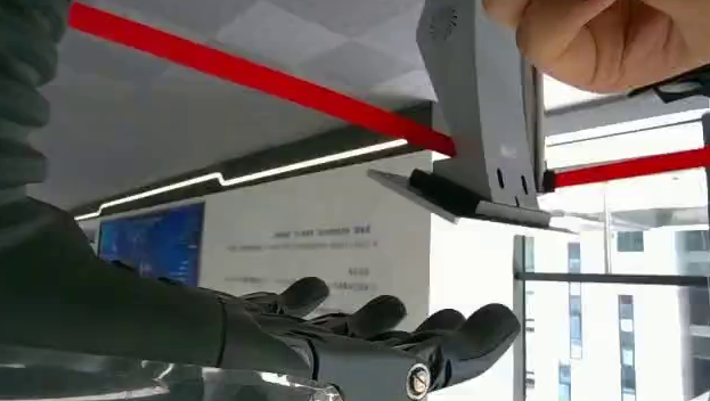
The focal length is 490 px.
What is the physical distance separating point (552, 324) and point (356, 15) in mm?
2990

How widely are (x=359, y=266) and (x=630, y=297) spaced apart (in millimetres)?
2055

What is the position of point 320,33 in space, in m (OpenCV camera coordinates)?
(-0.173, -0.868, 2.566)

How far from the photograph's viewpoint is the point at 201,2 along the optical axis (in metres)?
2.281

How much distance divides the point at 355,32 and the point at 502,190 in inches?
65.37

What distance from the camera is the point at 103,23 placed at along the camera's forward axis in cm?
74.7

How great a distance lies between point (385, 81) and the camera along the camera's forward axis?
3.192 metres

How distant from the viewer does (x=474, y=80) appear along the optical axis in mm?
1192

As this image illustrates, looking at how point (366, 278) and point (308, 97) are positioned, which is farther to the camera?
point (366, 278)

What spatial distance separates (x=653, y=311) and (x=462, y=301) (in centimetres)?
138.1

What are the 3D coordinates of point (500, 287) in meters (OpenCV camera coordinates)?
(1.204, 0.716, 3.994)

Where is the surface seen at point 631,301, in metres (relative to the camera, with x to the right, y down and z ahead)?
(2.066, 0.752, 3.553)

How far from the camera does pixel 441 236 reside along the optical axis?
11.523 feet

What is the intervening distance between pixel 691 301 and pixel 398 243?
206.7cm

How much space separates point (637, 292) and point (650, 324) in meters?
0.238

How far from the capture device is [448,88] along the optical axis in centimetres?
126.1

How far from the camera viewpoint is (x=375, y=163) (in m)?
4.021

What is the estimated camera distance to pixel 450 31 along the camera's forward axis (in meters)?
1.277

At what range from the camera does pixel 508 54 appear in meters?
1.315
